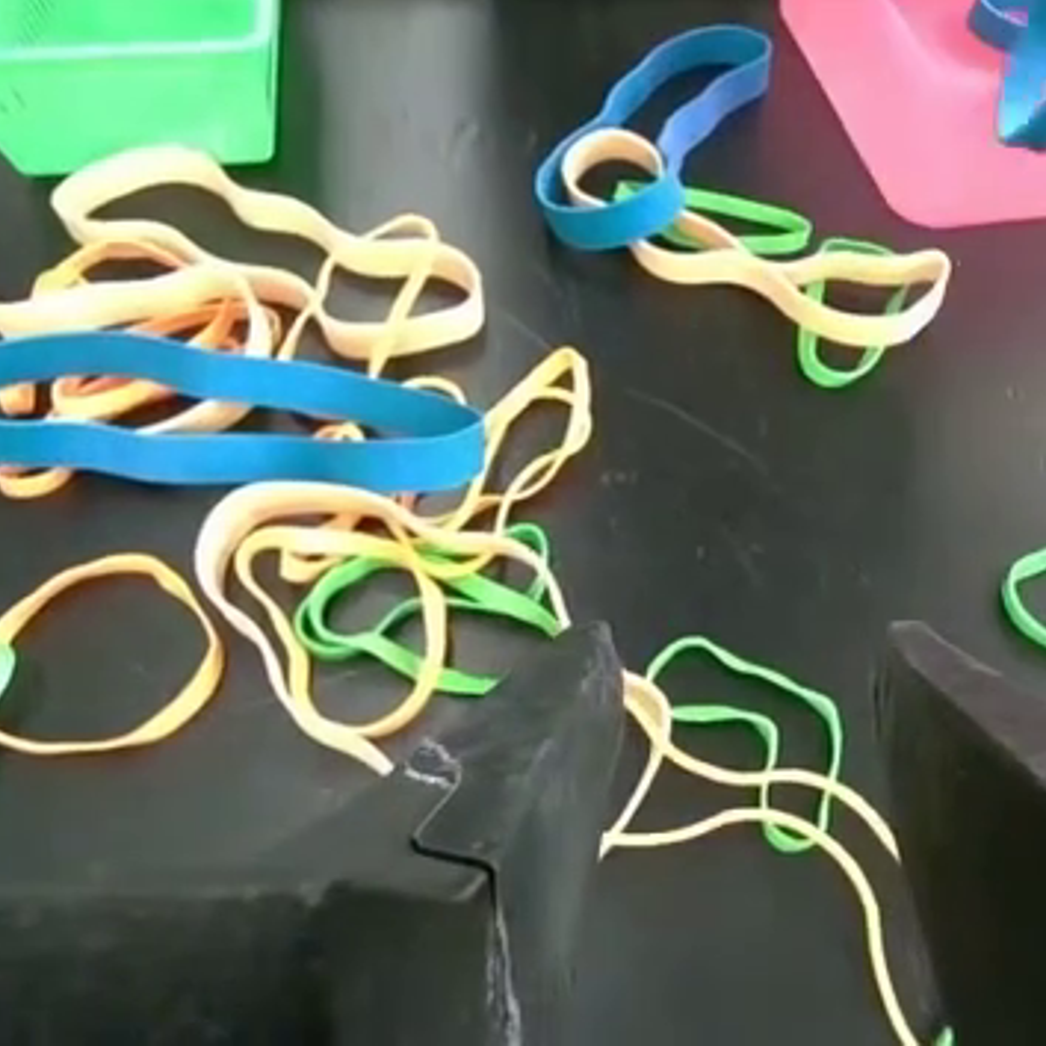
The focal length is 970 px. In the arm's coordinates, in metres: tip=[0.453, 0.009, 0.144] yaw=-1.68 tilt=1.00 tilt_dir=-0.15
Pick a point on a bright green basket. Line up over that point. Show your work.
Bright green basket: at (93, 69)
Where the gripper would land: (680, 950)
Error right in the picture: about -0.197 m
Error up in the picture: about 0.251 m
Picture right, in the arm's axes = (cos(yaw), sin(yaw)) = (cos(-1.68), sin(-1.68)) = (-0.109, -0.994)
Picture up, in the arm's axes = (-sin(yaw), cos(yaw)) = (0.994, -0.109)
Move = error right * picture right + error up * picture up = -0.197 * (-0.109, -0.994) + 0.251 * (0.994, -0.109) = (0.271, 0.168) m
Target = tip + move = (0.453, 0.009) + (0.271, 0.168) = (0.724, 0.177) m
Distance to move = sqrt(0.271^2 + 0.168^2) = 0.319 m
Lined up before the move (within 0.02 m)? 0.319 >= 0.02, so no
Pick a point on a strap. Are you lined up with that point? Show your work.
Strap: at (432, 459)
Where the gripper would land: (680, 950)
Error right in the picture: about -0.070 m
Error up in the picture: about 0.118 m
Picture right, in the arm's axes = (cos(yaw), sin(yaw)) = (cos(-1.68), sin(-1.68)) = (-0.109, -0.994)
Picture up, in the arm's axes = (-sin(yaw), cos(yaw)) = (0.994, -0.109)
Move = error right * picture right + error up * picture up = -0.070 * (-0.109, -0.994) + 0.118 * (0.994, -0.109) = (0.125, 0.057) m
Target = tip + move = (0.453, 0.009) + (0.125, 0.057) = (0.578, 0.066) m
Distance to move = sqrt(0.125^2 + 0.057^2) = 0.137 m
Lined up (within 0.02 m)? 0.137 >= 0.02, so no
